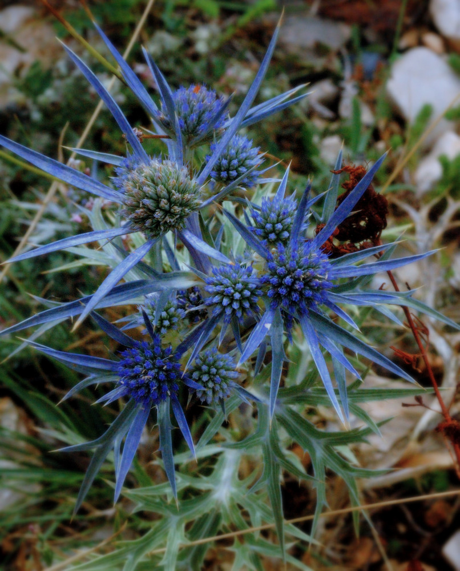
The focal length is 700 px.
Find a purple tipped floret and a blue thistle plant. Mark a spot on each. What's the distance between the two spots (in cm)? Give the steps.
Purple tipped floret: pixel (297, 279), depth: about 14.7 cm
Blue thistle plant: pixel (319, 293), depth: about 15.0 cm
Gap across the image: about 0.6 cm
Depth gap = 15.0 - 14.7 = 0.3 cm
Distance = sqrt(gap across the image^2 + depth gap^2) = sqrt(0.6^2 + 0.3^2) = 0.7 cm
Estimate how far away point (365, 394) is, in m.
0.19
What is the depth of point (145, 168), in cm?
15.0
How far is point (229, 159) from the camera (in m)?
0.17
